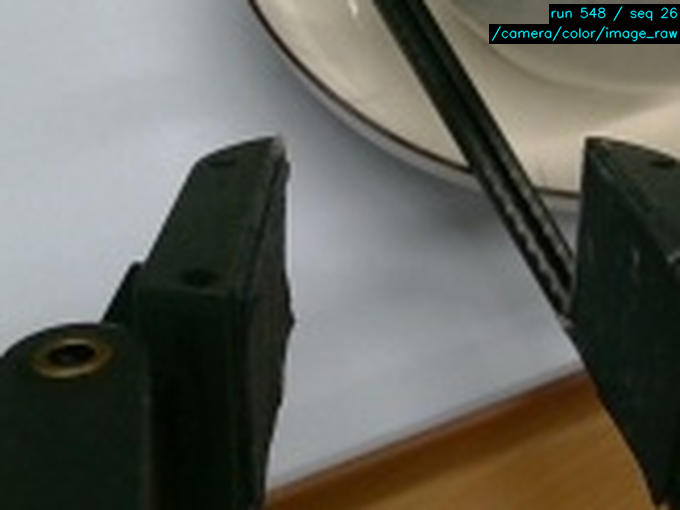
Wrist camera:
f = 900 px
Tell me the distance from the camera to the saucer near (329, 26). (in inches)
9.5
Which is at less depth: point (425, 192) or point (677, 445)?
point (677, 445)
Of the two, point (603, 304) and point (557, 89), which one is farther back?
point (557, 89)
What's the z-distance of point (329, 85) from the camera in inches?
8.7
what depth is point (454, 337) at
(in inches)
8.2
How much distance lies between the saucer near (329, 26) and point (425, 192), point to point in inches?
2.1
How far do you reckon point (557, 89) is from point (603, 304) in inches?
6.0
